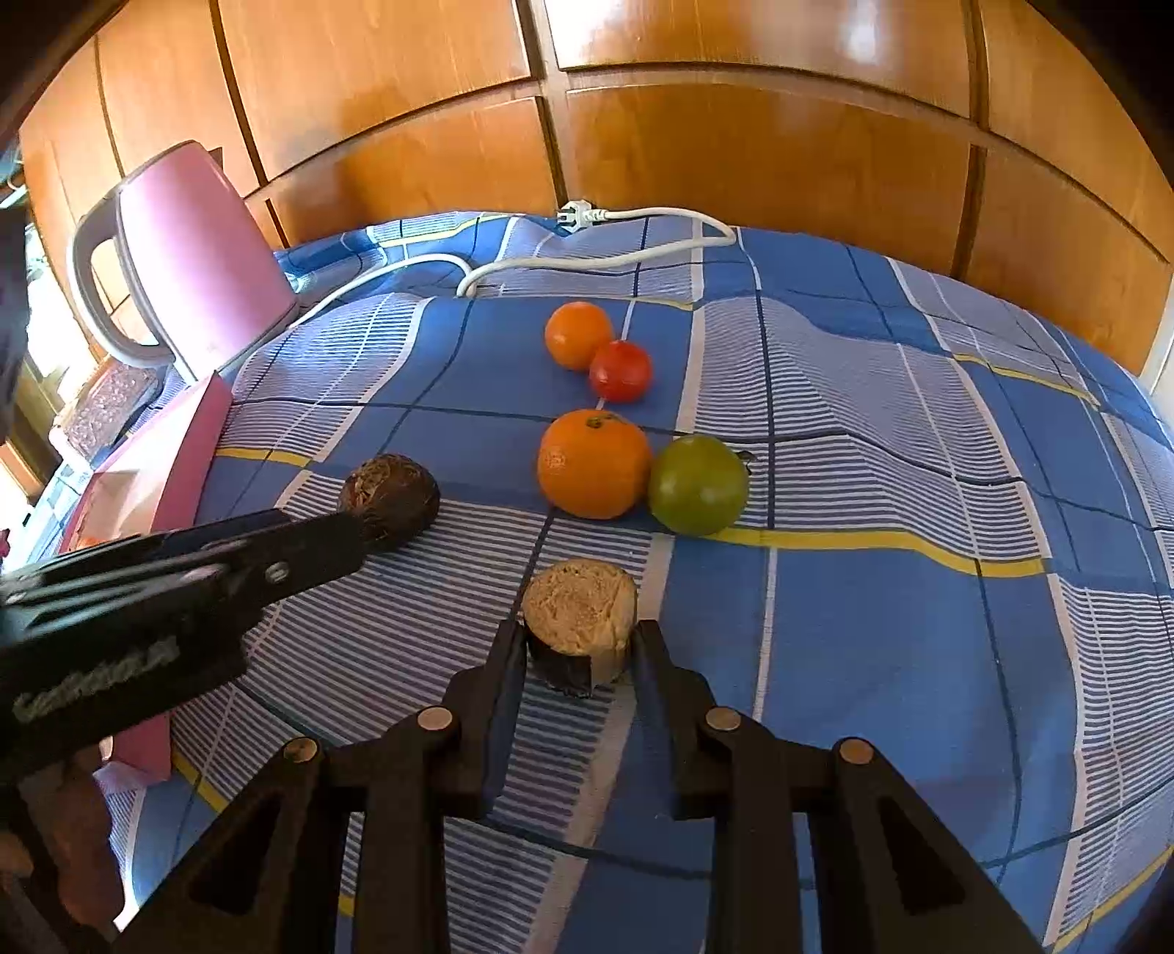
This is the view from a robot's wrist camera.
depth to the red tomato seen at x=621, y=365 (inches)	7
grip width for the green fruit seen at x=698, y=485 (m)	0.03
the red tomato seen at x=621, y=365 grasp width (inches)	1
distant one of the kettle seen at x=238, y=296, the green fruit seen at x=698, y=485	kettle
